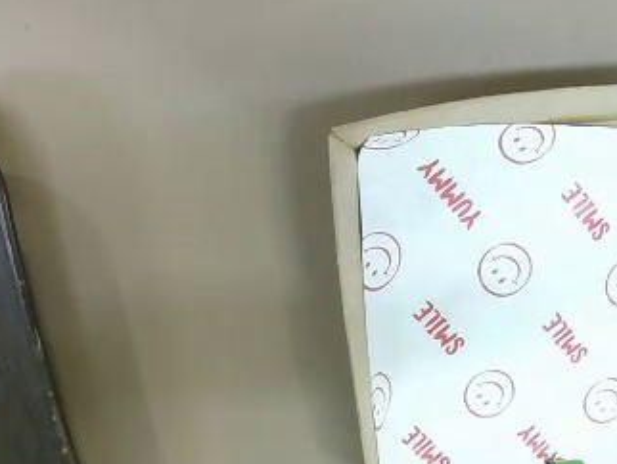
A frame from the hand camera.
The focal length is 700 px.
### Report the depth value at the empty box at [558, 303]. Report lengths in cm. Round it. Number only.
22

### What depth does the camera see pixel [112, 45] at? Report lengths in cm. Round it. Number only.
20

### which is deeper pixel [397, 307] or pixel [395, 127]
pixel [397, 307]

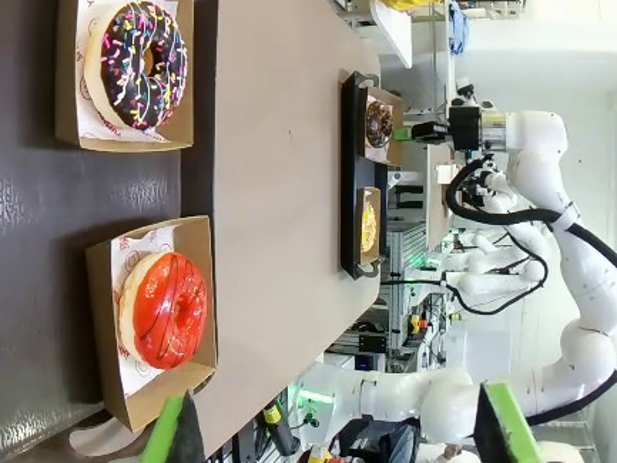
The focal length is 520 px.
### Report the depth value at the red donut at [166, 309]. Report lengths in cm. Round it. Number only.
38

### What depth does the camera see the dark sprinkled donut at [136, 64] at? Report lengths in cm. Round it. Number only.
32

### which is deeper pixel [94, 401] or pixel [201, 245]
pixel [201, 245]

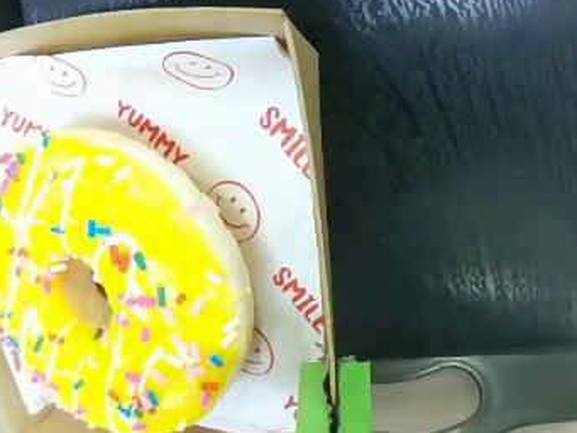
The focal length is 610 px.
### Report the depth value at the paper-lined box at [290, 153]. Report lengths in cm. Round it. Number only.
14

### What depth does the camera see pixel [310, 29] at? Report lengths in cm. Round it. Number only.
20

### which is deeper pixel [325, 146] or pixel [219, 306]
pixel [325, 146]

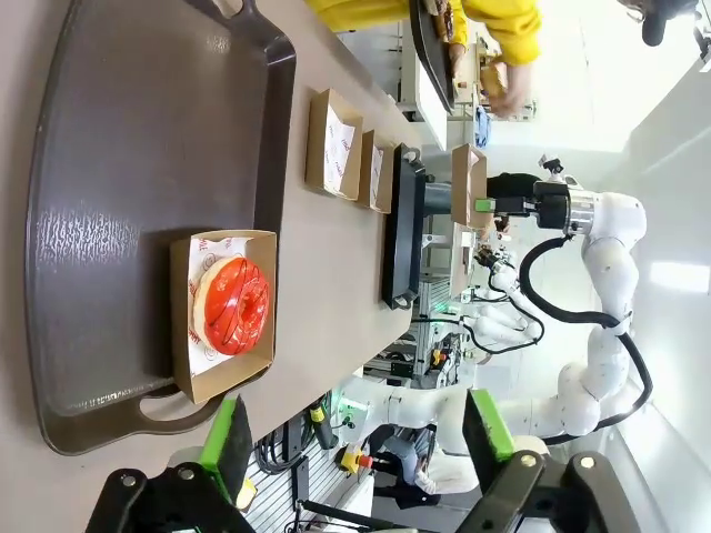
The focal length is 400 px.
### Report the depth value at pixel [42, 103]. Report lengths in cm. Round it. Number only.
18

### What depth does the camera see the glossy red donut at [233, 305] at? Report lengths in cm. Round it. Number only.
34

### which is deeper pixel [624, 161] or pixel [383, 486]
pixel [624, 161]

